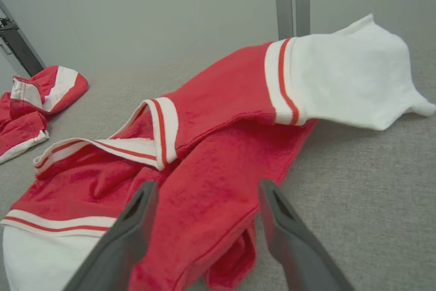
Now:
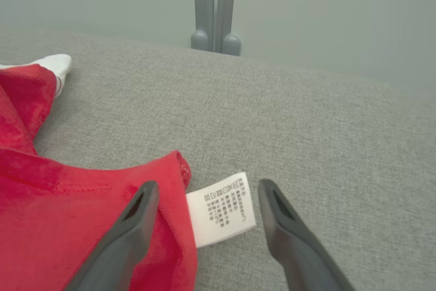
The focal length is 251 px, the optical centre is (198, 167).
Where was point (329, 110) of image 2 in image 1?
[420, 33]
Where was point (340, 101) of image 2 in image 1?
[427, 29]
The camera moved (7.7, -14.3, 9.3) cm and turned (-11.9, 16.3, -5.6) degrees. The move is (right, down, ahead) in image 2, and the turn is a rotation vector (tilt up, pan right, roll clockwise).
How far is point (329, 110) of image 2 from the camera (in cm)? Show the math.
Same point in image 1: (420, 33)
Lens distortion: too large to triangulate
Estimated depth ~ 20.6 cm
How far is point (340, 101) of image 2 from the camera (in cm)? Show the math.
Same point in image 1: (427, 29)
Lens distortion: too large to triangulate
Estimated depth ~ 21.5 cm
